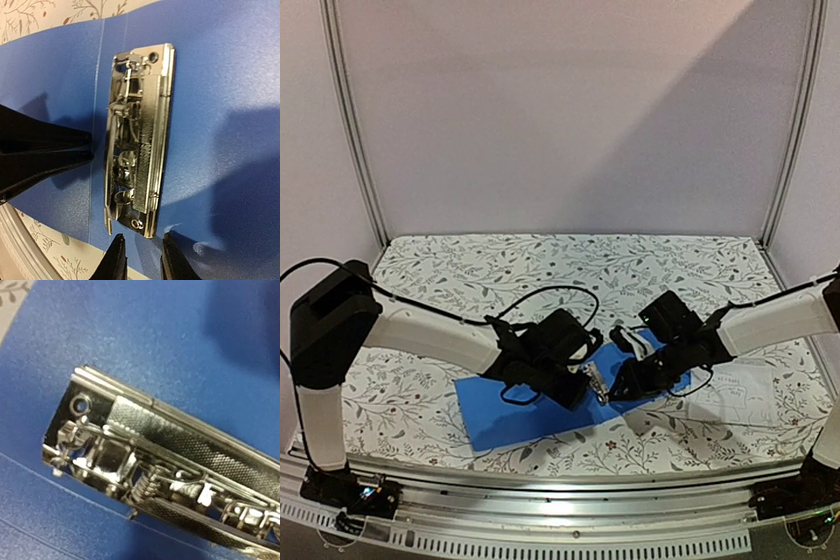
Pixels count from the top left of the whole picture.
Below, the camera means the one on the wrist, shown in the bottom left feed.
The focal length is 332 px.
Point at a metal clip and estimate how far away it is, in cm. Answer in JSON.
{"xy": [194, 478], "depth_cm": 9.5}
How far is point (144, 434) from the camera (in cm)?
9.4
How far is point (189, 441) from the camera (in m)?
0.096
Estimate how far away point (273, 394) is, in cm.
10.7
